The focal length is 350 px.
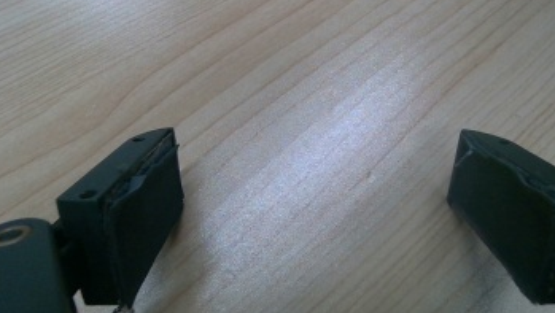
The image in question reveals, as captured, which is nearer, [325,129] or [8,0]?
[325,129]

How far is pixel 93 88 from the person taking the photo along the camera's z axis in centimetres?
12.3

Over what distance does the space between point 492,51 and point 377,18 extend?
45mm

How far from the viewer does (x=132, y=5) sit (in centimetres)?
13.8

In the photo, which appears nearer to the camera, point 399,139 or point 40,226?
point 40,226

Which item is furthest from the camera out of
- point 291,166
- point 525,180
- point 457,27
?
point 457,27

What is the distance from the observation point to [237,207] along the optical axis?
0.104m

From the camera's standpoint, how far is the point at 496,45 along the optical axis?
127mm

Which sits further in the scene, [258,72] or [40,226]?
[258,72]

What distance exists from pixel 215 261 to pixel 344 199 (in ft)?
0.137

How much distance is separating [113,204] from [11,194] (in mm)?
66

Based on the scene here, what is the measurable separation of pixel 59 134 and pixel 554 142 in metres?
0.164

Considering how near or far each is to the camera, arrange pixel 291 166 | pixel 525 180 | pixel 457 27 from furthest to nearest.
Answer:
pixel 457 27 > pixel 291 166 > pixel 525 180

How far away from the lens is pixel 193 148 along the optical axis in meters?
0.112

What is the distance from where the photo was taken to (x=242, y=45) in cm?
12.9

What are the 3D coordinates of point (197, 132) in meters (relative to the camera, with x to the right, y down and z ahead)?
(-0.026, -0.008, 0.115)

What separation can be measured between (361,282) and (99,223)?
68mm

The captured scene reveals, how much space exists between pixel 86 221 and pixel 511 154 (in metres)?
0.082

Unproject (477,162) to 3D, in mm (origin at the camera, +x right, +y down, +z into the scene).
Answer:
(44, 1, 73)

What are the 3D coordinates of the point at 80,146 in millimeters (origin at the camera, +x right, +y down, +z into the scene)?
(-63, -3, 114)

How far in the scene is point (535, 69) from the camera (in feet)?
0.401

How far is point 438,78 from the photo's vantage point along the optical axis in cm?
12.1

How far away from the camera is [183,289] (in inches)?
3.76
